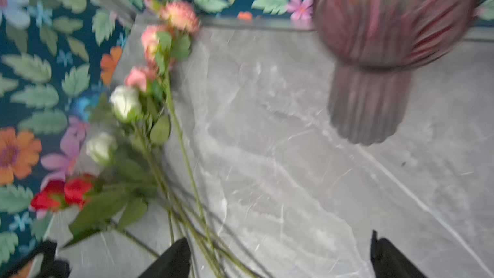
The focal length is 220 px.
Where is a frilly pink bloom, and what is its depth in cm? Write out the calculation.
Pixel: (178, 13)
Edge pixels: (174, 26), (189, 4)
Size in the image = √((189 − 174)² + (26 − 4)²) = 27 px
True size ≈ 5.3 cm
Depth = focal length × true size / size in the image = 220 × 5.3 / 27 = 43.2 cm
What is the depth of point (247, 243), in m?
0.333
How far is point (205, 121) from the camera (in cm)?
40.9
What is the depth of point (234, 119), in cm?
39.4
